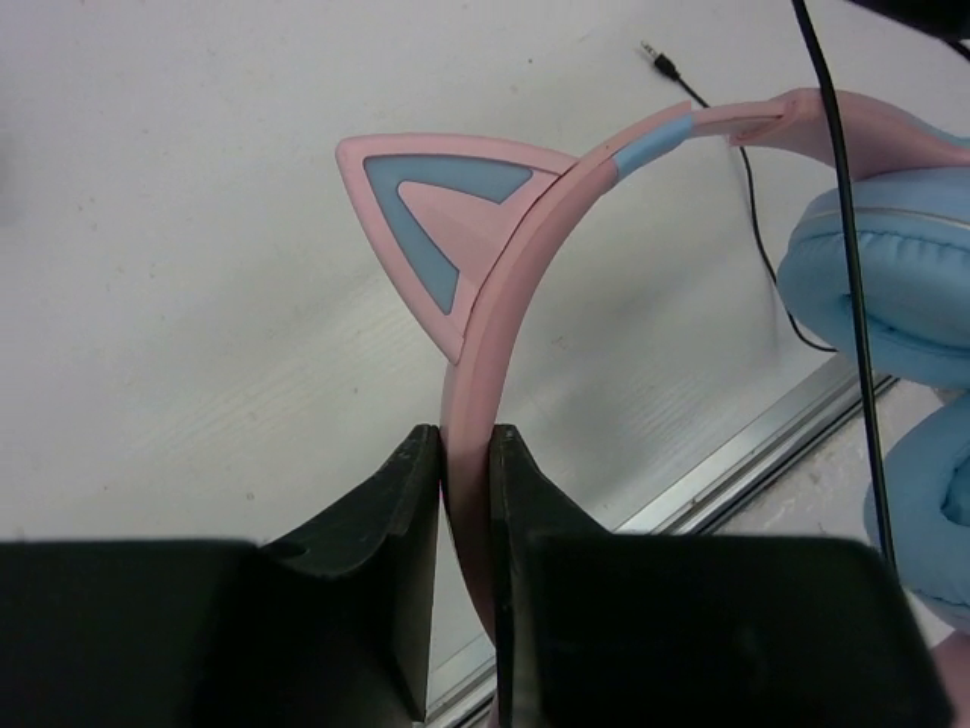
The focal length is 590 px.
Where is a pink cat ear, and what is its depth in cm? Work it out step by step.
Pixel: (443, 200)
Edges: (337, 154), (501, 252)
Size in pixels = √((501 − 337)² + (252 − 154)²) = 191 px
Real size ≈ 4.1 cm
Depth = focal length × real size / size in pixels = 590 × 4.1 / 191 = 12.7 cm
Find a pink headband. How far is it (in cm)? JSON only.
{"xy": [500, 243], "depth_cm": 12.3}
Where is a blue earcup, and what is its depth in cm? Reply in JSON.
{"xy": [911, 213], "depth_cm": 15.0}
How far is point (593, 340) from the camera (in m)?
0.373
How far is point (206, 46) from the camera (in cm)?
36.4
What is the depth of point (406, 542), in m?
0.084
